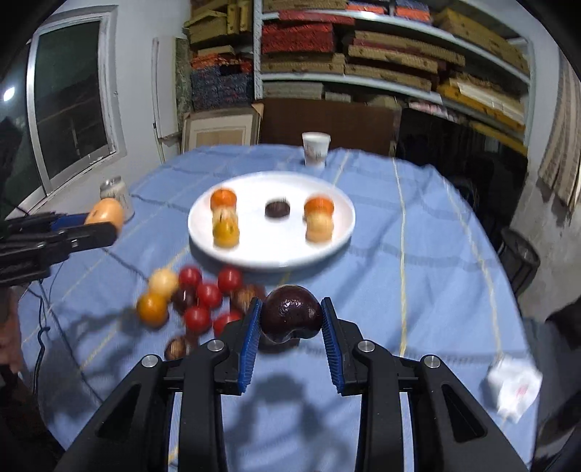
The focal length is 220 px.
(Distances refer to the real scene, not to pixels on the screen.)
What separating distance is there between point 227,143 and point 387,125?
3.448 feet

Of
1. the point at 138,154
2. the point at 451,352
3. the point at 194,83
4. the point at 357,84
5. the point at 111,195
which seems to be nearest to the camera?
the point at 451,352

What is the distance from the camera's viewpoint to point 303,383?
0.176 m

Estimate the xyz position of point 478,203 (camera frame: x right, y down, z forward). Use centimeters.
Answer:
(120.5, -28.4, 105.4)

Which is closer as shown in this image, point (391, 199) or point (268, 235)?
point (268, 235)

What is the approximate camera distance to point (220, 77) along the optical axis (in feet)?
4.076

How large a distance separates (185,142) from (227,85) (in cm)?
54.6

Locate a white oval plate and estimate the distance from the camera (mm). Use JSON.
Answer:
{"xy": [341, 232], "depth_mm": 305}

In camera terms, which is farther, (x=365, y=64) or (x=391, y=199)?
(x=365, y=64)

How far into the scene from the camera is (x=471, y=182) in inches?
39.73

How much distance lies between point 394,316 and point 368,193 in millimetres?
309

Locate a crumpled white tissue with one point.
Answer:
(514, 390)

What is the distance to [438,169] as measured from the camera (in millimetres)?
1068

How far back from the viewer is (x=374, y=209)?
409 millimetres

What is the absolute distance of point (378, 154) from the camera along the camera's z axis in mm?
1223

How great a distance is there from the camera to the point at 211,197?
358mm

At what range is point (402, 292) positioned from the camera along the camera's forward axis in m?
0.256

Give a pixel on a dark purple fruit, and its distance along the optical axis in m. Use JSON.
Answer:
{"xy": [291, 318], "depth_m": 0.109}

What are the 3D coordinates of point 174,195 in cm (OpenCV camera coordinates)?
(-26.8, -11.8, 44.9)

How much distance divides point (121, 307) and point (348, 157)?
677 millimetres
